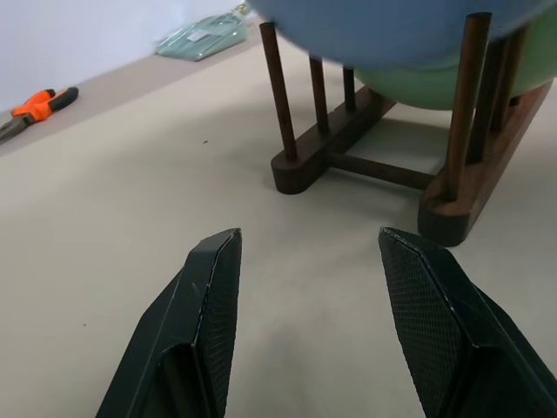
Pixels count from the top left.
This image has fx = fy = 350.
In this image, the depth of pixel [160, 34] is roughly sixty centimetres.
The camera is separated from the rack at pixel [376, 169] by twenty centimetres.
In this image, the depth of pixel [420, 182] is roughly nineteen centimetres.
Checking pixel [272, 175] against pixel [487, 90], the one with less depth is pixel [487, 90].
The picture puts pixel [296, 41] at a depth of seventeen centimetres.
From the lens, pixel [412, 209] is about nineteen centimetres away.
Pixel [337, 318] sits fourteen centimetres from the camera.
